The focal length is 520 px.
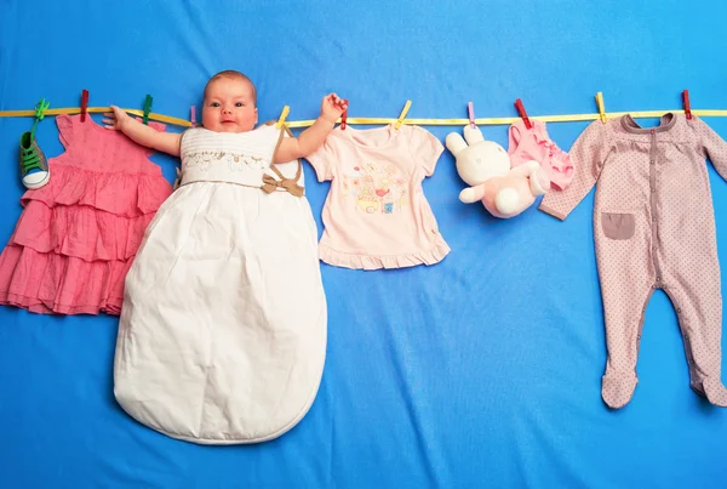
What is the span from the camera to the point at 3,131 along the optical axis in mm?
1328

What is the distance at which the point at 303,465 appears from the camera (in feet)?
3.62

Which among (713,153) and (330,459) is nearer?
(330,459)

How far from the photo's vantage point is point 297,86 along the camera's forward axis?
138 cm

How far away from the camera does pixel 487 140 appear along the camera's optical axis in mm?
1356

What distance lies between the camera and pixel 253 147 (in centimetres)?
125

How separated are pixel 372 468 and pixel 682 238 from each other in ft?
3.05

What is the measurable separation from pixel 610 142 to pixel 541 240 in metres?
0.32

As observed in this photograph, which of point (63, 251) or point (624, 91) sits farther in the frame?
point (624, 91)

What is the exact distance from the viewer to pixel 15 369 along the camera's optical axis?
1146mm

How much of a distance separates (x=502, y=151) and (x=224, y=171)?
67 cm

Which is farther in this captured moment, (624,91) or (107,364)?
(624,91)

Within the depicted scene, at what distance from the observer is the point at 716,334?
4.05 feet

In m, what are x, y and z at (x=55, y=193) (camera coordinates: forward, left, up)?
(1.24, 0.73, 0.12)

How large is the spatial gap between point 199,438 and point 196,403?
7 cm

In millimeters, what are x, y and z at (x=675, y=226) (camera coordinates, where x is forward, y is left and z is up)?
(1297, -774, 45)

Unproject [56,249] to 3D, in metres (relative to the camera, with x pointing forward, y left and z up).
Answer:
(1.21, 0.71, -0.01)

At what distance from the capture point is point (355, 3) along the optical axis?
143 centimetres

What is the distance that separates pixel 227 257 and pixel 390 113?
58cm

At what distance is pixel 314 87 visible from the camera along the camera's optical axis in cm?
138

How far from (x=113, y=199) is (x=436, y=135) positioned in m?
0.82
